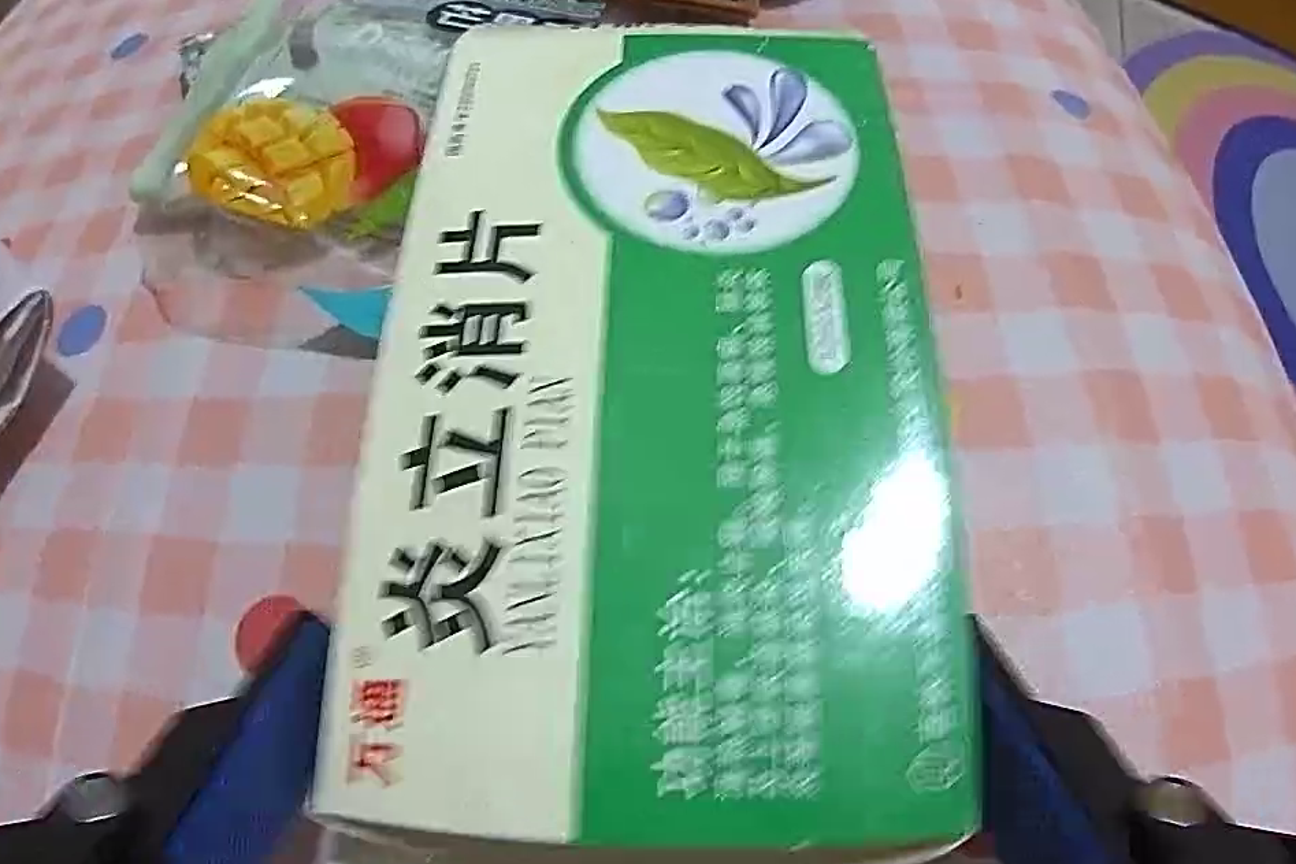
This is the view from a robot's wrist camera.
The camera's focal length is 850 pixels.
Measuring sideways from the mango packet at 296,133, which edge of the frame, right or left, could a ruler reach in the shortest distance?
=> left
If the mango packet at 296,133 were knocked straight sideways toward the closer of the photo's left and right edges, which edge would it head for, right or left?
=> left
